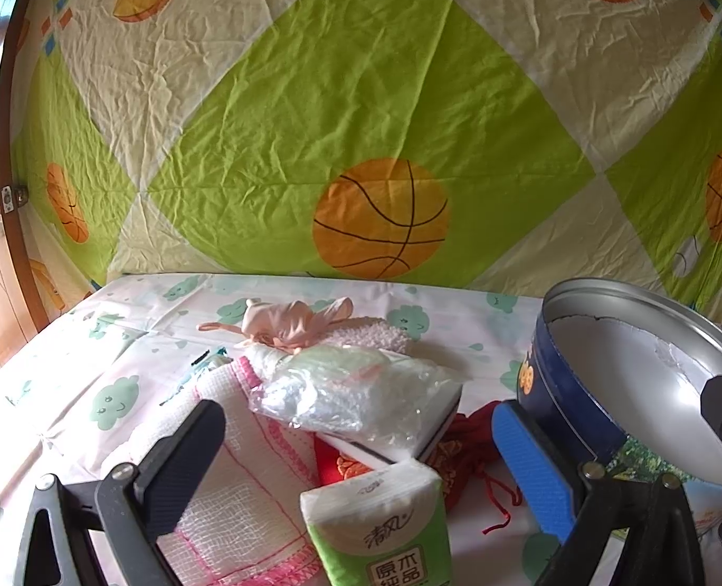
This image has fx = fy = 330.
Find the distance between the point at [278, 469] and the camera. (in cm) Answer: Around 13.6cm.
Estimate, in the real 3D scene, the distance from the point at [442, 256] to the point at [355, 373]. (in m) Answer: Approximately 0.265m.
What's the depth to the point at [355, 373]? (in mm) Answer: 134mm from the camera.
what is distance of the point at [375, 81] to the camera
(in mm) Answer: 265mm.
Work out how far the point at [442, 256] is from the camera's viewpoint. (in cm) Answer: Maybe 36.9cm.
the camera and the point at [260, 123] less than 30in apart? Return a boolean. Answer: true
